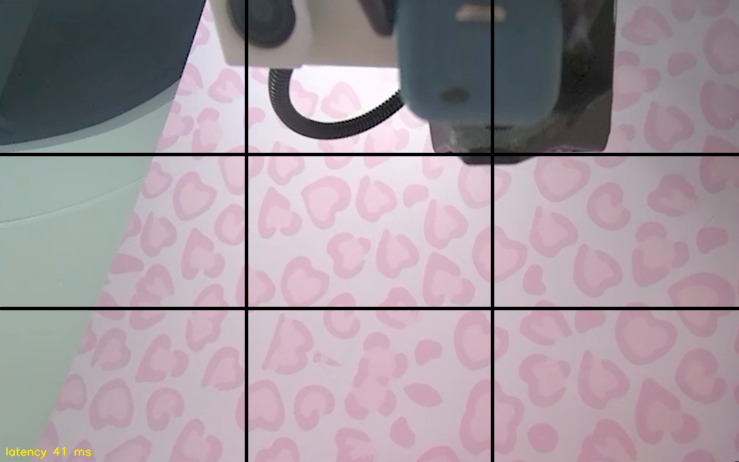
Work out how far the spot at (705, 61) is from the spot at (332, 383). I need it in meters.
As the crow flies, the spot at (705, 61) to the spot at (332, 383) is 0.631 meters.

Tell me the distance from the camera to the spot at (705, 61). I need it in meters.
Measured from the camera, the spot at (705, 61) is 0.657 meters away.

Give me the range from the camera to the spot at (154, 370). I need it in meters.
Measured from the camera, the spot at (154, 370) is 0.833 meters away.

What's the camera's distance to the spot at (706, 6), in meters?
In camera coordinates, the spot at (706, 6) has a depth of 0.678 meters.

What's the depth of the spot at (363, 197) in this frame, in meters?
From the viewpoint of this photo, the spot at (363, 197) is 0.788 meters away.

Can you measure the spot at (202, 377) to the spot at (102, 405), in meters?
The distance separating the spot at (202, 377) and the spot at (102, 405) is roughly 0.161 meters.

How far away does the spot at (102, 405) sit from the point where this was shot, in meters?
The camera depth at the spot at (102, 405) is 0.847 meters.

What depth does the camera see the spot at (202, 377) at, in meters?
The estimated depth of the spot at (202, 377) from the camera is 0.801 meters.

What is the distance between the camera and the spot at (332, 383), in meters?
Looking through the camera, the spot at (332, 383) is about 0.725 meters away.

